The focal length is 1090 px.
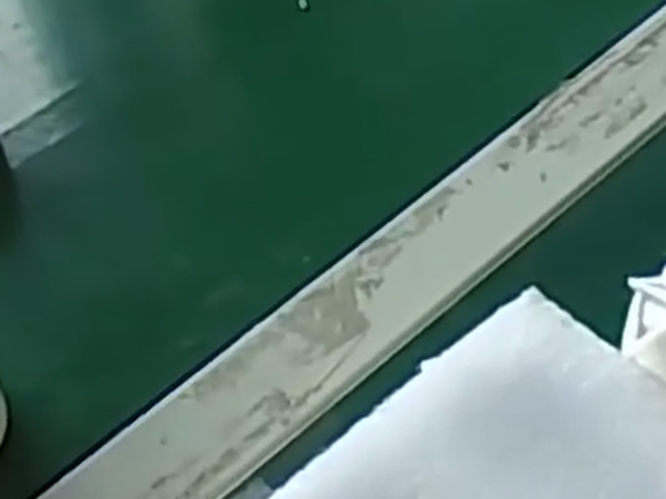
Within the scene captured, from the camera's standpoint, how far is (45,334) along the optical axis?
0.39 meters

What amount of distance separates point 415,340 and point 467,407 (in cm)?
5.3

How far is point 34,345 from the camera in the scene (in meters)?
0.39

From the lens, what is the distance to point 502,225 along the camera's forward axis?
413 mm

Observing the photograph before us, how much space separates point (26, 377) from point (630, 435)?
20.3 cm

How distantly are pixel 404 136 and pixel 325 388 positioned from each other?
0.401ft

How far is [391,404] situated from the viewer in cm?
33.3

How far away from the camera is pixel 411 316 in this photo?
0.39 m

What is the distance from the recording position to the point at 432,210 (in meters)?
0.42

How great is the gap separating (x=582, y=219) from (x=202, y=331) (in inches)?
5.87

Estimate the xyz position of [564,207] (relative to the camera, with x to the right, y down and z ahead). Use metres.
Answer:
(0.087, -0.015, 0.421)

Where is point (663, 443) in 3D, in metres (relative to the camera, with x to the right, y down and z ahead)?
(0.100, 0.059, 0.330)

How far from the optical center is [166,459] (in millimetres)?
351

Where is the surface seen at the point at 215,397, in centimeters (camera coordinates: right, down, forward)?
(-4.0, 5.1, 36.6)

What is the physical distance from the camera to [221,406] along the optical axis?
0.36 meters

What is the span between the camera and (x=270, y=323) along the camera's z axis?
1.262ft
